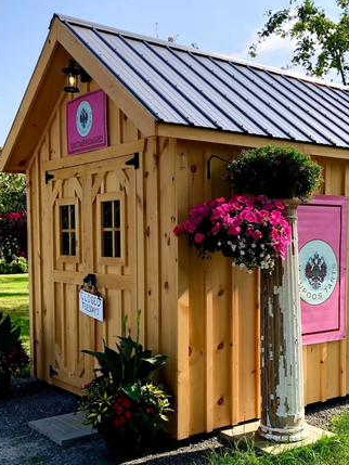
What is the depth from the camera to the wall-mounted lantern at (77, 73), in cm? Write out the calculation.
Opposite edges: (63, 90), (84, 69)
Actual size parallel to the image plane ~ 30.6 cm
Size in the image = sqrt((84 - 63)**2 + (90 - 69)**2) = 30 px
Focal length ~ 570 px
Depth = focal length * actual size / size in the image = 570 * 30.6 / 30 = 581.4 cm
